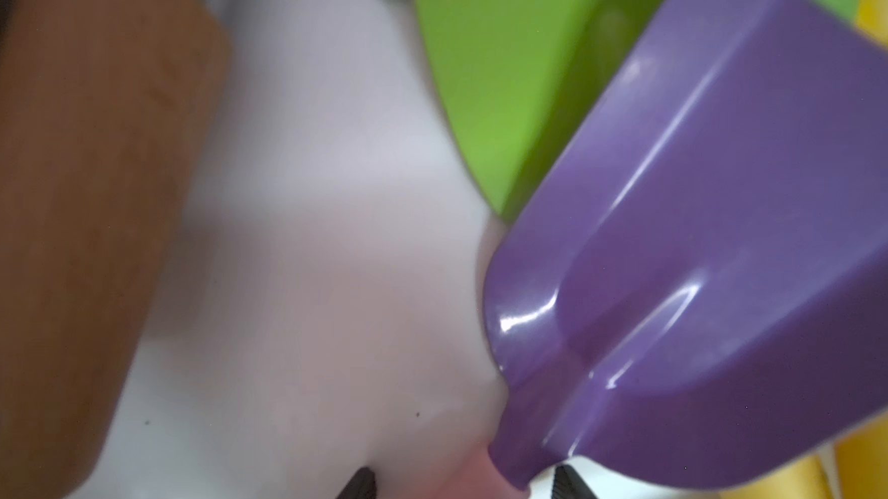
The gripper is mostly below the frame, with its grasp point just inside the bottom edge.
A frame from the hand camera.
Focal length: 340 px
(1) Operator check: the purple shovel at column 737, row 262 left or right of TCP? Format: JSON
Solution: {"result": "right"}
